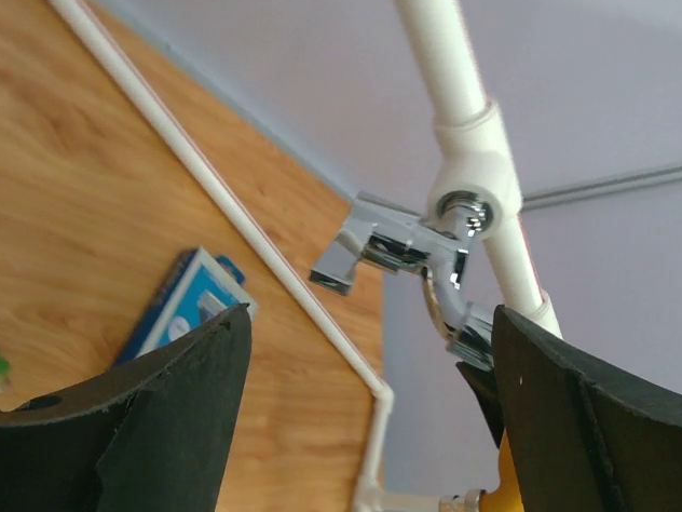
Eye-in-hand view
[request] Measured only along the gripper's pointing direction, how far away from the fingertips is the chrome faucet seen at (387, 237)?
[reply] 0.05 m forward.
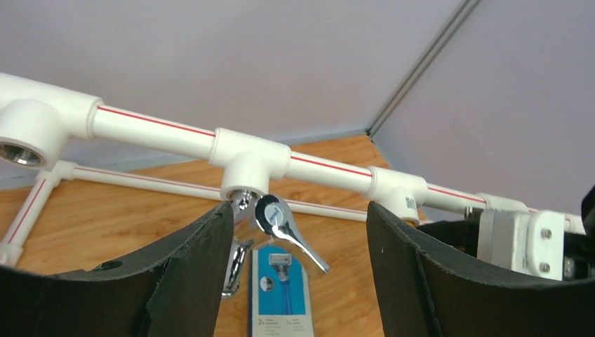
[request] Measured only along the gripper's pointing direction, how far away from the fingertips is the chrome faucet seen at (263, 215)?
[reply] 0.02 m forward.
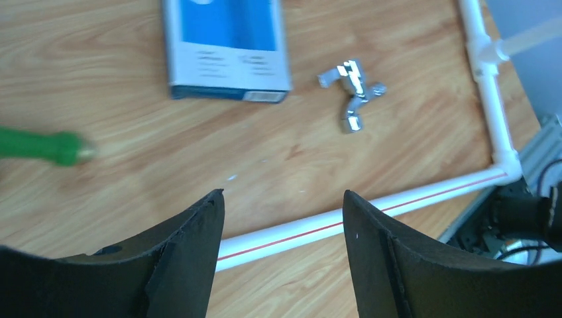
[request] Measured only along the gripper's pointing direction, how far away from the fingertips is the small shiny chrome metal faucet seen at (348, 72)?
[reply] 0.21 m forward.
